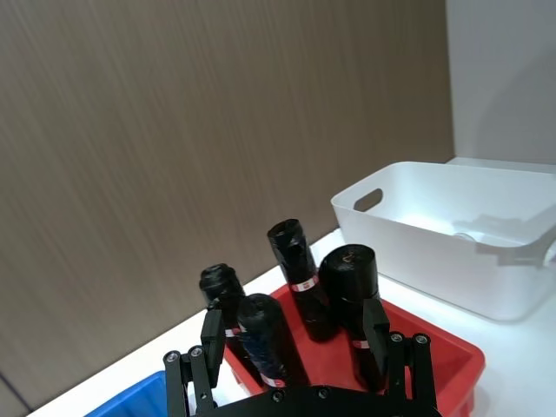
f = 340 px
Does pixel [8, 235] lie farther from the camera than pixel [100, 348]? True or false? False
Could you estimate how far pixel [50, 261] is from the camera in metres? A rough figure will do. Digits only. 0.45
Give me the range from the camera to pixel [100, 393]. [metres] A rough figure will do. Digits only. 0.46
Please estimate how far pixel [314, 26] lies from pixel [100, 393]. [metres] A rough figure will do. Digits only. 0.66
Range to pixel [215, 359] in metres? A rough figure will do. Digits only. 0.16
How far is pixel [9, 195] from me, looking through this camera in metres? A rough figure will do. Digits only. 0.41
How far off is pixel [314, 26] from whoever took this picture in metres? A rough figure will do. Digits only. 0.59
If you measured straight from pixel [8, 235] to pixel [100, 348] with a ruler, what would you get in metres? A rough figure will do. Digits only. 0.20
